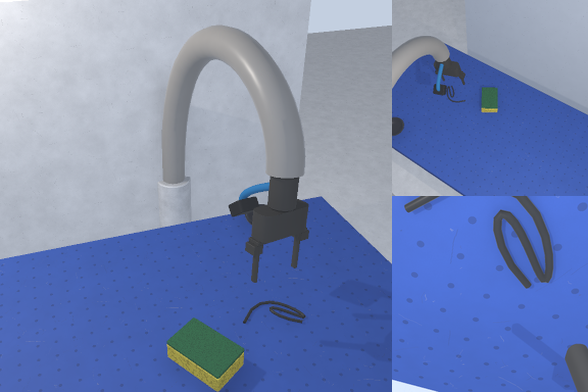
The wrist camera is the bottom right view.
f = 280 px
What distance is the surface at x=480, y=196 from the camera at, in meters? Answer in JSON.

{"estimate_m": 0.17}

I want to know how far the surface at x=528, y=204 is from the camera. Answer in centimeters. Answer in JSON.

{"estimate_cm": 17}

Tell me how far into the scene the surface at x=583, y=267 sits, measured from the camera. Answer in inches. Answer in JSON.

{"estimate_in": 8}

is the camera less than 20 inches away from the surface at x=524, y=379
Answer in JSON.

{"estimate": true}

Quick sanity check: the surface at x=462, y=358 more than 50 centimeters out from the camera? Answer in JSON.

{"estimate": false}

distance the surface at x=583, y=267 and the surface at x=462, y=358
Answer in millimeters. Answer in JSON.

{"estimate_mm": 154}

